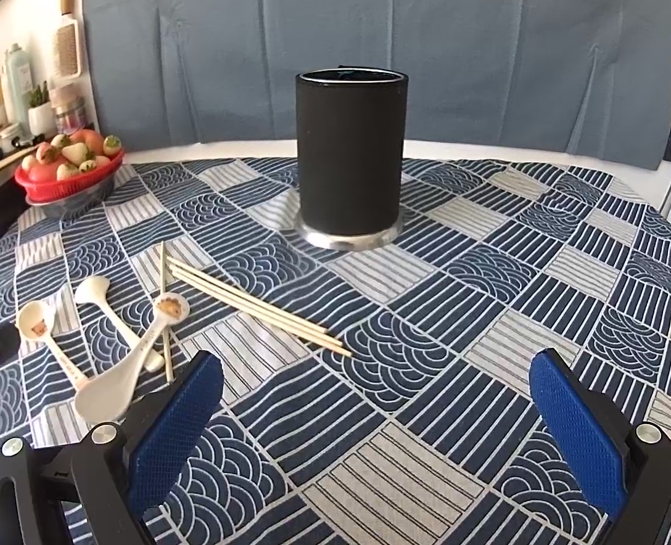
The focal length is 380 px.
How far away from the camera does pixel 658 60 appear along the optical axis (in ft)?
1.411

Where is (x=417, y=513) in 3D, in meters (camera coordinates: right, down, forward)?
(0.041, 0.131, 0.172)

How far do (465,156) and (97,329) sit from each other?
1.909 ft

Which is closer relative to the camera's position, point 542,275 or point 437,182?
point 542,275

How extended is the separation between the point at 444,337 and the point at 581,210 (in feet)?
1.069

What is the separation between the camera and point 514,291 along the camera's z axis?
1.030 feet

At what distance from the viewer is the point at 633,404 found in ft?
0.666

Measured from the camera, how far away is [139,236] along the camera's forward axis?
1.311 ft

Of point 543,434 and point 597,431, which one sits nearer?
point 597,431

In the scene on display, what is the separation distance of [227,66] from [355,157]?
0.386 metres

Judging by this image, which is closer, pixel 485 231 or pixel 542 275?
pixel 542 275

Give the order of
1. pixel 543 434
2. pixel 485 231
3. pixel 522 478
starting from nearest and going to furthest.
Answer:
pixel 522 478 → pixel 543 434 → pixel 485 231

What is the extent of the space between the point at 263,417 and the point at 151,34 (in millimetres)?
644

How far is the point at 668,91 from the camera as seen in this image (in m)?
0.460

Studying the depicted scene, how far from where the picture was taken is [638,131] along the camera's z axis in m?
0.525

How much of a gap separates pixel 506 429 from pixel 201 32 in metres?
0.670

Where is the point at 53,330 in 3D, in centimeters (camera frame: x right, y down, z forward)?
(-25.7, 5.6, 27.1)

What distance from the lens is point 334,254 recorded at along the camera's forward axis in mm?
365

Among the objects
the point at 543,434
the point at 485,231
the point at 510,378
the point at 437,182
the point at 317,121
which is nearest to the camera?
the point at 543,434

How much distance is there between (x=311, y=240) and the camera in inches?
15.06

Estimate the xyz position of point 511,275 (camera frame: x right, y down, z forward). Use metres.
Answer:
(0.165, 0.005, 0.331)

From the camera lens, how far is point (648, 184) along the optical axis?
58.7 centimetres

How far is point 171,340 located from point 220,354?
4.6cm
